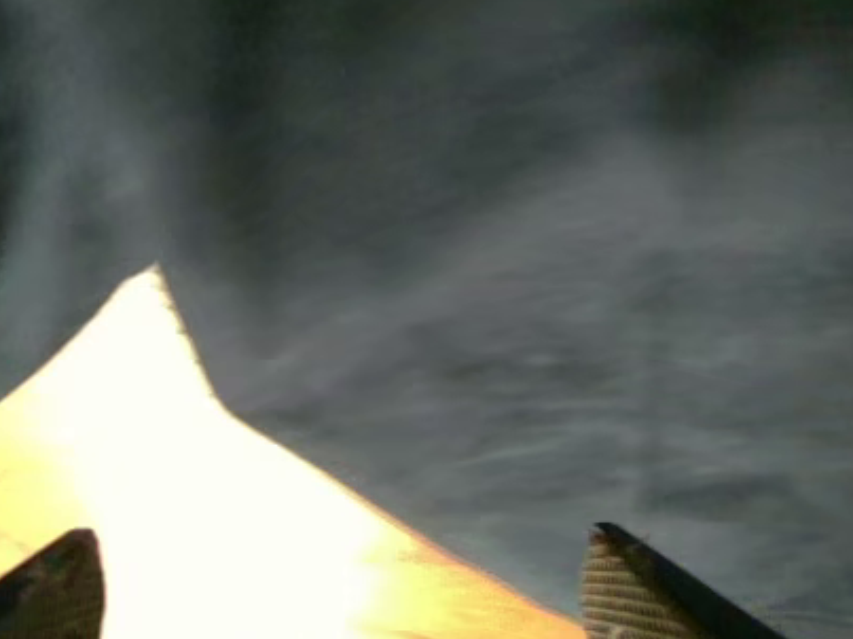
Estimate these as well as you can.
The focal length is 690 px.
Q1. Could you work out how far sideways the hand must move to line up with the wrinkled cloth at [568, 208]? Reply in plain English.
A1. Centering the tool tip on the wrinkled cloth calls for a sideways translation of 4.8 centimetres right.

Q2. fingertips to the wrinkled cloth, forward component along the gripper's axis only? Reply in plain English.
A2. The remaining forward travel before the fingers are even with the wrinkled cloth is 7.1 centimetres.

